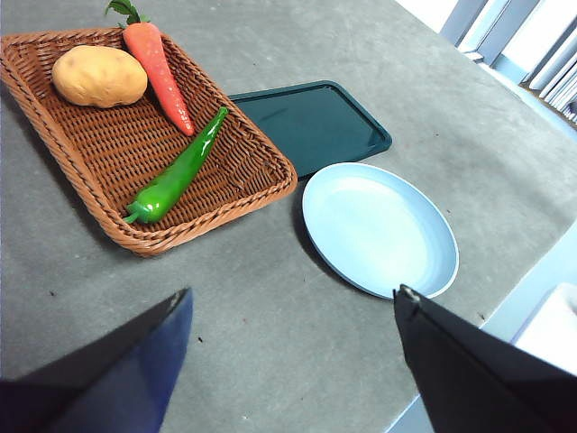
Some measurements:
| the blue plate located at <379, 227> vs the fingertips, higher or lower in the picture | higher |
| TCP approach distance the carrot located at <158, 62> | 37.9cm |
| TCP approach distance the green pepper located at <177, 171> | 27.4cm |
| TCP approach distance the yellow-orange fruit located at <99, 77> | 32.9cm |
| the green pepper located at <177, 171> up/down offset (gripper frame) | down by 2.7cm |
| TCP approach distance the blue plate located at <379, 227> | 35.7cm |
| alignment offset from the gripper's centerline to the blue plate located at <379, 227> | right by 10.4cm / down by 11.9cm |
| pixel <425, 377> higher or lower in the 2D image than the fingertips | lower |
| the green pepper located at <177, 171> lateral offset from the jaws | left by 11.5cm |
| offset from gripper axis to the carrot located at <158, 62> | left by 15.4cm / up by 7.2cm |
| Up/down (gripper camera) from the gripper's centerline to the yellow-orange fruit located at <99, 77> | up |
